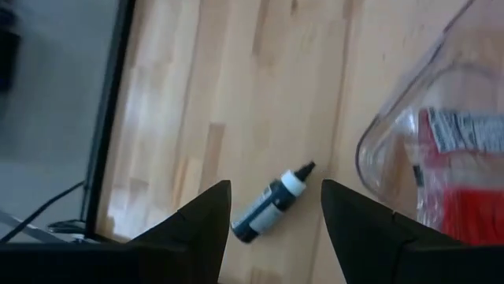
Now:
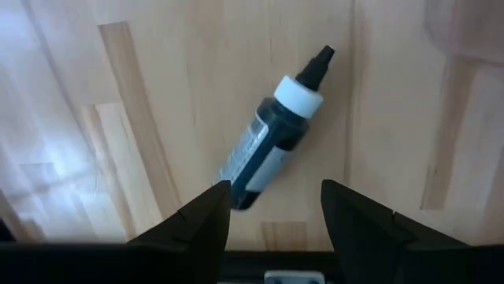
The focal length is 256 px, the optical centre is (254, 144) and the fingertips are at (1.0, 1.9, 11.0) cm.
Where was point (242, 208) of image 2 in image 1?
[244, 240]
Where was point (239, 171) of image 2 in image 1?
[250, 213]
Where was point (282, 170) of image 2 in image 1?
[276, 226]
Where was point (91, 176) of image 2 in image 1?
[165, 197]
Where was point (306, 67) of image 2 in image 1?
[299, 168]
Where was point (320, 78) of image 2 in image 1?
[305, 175]
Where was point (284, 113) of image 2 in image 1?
[283, 189]
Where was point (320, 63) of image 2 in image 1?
[305, 168]
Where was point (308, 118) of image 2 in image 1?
[296, 196]
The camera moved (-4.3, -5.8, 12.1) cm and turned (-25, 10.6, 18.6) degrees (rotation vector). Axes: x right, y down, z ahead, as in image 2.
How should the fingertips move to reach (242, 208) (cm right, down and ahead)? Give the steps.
Same point in image 1: (244, 240)
Lens distortion: small
With the camera's turn undone = (244, 240) rotated by (25, -10.6, -18.6) degrees = (210, 132)
Parallax in y = 132 - 208 = -76 px
Pixels from centre = 132 - 144 = -12 px
Depth = (focal length * move down - pixels from centre * move ahead) / parallax = (256 * (-5.8) - (-12) * 12.1) / (-76) = (-1484.8 - (-145.2)) / (-76) = -1339.6 / (-76) = 17.6 cm
Right of the camera = (x - centre x) * depth / focal length = (242 - 254) * 17.6 / 256 = -0.8 cm
Down from the camera = (y - centre y) * depth / focal length = (208 - 144) * 17.6 / 256 = 4.4 cm
From the fingertips = (right, down, depth) - fingertips = (-0.8, 4.4, 17.6) - (1.0, 1.9, 11.0) = (-1.8, 2.5, 6.6) cm
Between the fingers? no
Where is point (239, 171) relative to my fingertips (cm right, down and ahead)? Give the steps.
Same point in image 1: (250, 213)
Lens distortion: small
With the camera's turn undone = (250, 213) rotated by (25, -10.6, -18.6) degrees = (207, 107)
Parallax in y = 107 - 171 = -64 px
Pixels from centre = 107 - 144 = -37 px
Depth = (focal length * move down - pixels from centre * move ahead) / parallax = (256 * (-5.8) - (-37) * 12.1) / (-64) = (-1484.8 - (-447.7)) / (-64) = -1037.1 / (-64) = 16.2 cm
Right of the camera = (x - centre x) * depth / focal length = (239 - 254) * 16.2 / 256 = -0.9 cm
Down from the camera = (y - centre y) * depth / focal length = (171 - 144) * 16.2 / 256 = 1.7 cm
From the fingertips = (right, down, depth) - fingertips = (-0.9, 1.7, 16.2) - (1.0, 1.9, 11.0) = (-1.9, -0.2, 5.2) cm
Between the fingers? no
